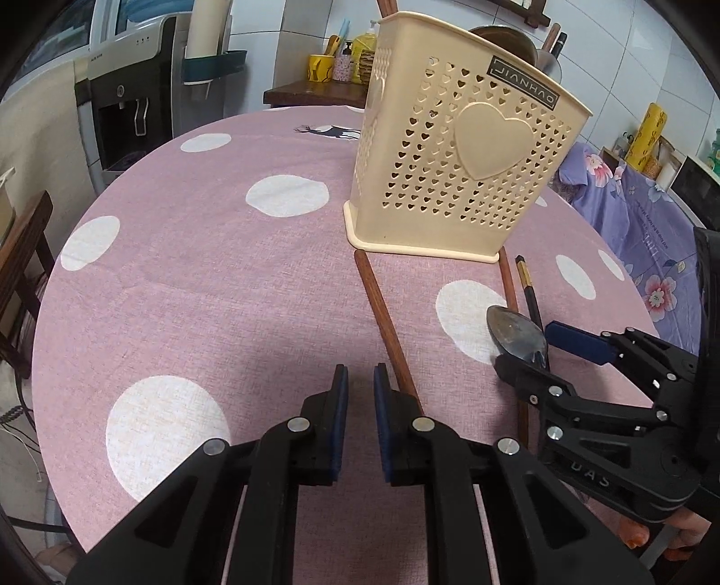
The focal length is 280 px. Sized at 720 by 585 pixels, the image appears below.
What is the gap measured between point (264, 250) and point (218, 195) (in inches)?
3.46

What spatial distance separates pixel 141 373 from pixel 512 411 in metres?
0.205

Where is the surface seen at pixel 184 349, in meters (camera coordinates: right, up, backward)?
(-0.091, -0.024, -0.120)

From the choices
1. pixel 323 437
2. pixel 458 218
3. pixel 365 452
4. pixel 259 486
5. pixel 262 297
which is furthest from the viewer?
pixel 458 218

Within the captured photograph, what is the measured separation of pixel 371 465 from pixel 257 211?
19.0 centimetres

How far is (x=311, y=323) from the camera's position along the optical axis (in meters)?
0.146

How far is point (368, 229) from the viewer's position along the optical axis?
0.594 feet

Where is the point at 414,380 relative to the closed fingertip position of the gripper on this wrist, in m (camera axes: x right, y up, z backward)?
(0.028, -0.006, -0.007)

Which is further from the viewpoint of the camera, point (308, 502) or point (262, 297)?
point (262, 297)

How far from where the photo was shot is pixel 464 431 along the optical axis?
124 mm

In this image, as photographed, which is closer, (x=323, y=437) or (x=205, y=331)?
(x=323, y=437)

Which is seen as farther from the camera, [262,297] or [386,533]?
[262,297]

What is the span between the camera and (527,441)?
12.2 cm

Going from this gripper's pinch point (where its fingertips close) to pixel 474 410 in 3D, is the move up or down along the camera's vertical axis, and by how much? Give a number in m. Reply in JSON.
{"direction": "down", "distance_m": 0.024}

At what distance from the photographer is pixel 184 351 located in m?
0.120

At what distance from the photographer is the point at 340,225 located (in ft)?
0.665

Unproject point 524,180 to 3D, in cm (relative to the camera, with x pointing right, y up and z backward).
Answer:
(11.2, 8.3, -15.1)

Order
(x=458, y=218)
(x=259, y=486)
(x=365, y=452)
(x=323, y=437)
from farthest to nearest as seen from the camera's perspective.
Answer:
(x=458, y=218) → (x=365, y=452) → (x=323, y=437) → (x=259, y=486)

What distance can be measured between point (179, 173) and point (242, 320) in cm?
20.8

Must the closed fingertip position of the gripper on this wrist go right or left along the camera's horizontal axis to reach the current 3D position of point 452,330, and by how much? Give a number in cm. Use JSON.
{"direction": "right", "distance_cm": 5.7}

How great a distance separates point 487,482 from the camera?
0.060 m

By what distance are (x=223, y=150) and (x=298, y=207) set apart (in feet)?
0.519

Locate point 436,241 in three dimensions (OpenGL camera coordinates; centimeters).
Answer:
(5.6, 4.5, -19.5)

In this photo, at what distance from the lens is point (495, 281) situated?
20.2 cm

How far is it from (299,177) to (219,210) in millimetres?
87

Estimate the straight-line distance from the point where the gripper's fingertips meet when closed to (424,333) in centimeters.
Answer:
4.9

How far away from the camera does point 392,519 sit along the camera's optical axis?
0.301 feet
